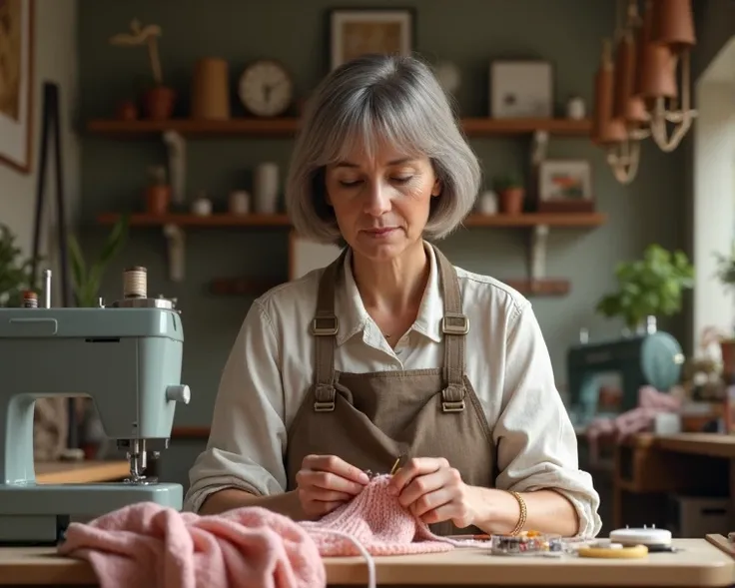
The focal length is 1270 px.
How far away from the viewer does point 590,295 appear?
5.57m

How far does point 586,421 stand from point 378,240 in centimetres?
324

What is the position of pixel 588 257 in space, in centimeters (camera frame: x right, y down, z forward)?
(97, -16, 559)

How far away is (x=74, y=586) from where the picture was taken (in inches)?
53.5

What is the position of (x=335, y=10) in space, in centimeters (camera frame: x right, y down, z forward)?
(-14, -125, 561)

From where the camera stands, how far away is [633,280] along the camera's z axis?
5098 millimetres

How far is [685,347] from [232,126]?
85.4 inches

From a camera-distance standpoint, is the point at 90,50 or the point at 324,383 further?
the point at 90,50

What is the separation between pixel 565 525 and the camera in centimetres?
181

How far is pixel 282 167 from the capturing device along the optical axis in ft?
18.5

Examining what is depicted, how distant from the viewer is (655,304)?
5.03 metres

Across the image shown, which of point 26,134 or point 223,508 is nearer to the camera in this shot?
point 223,508

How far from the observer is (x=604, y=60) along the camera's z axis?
459 centimetres

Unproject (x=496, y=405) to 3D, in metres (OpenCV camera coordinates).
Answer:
(0.20, 0.17, 1.93)

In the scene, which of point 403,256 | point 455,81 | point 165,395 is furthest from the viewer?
point 455,81

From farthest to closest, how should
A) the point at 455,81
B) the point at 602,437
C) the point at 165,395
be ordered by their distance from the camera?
the point at 455,81, the point at 602,437, the point at 165,395

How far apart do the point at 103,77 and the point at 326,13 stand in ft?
3.40

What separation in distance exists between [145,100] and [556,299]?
1997 mm

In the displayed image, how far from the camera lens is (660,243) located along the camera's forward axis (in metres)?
5.58

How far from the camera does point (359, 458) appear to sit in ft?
6.26

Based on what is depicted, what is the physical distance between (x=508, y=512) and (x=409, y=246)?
48cm

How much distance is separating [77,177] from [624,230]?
7.98 feet
